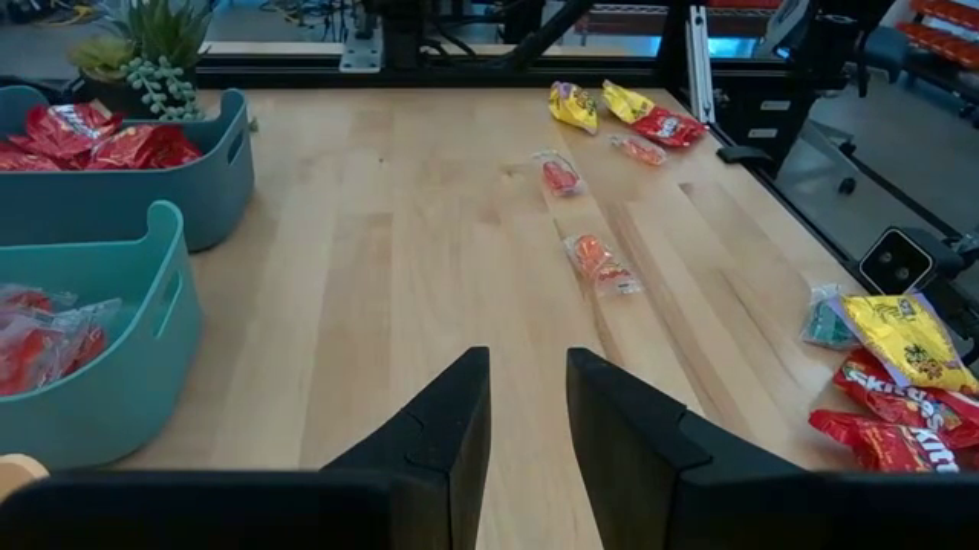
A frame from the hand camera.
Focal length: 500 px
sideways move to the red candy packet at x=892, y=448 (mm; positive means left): -192
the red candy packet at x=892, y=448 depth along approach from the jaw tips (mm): 109
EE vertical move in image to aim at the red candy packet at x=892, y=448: down
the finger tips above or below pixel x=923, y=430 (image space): above
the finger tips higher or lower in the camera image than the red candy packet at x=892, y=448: higher
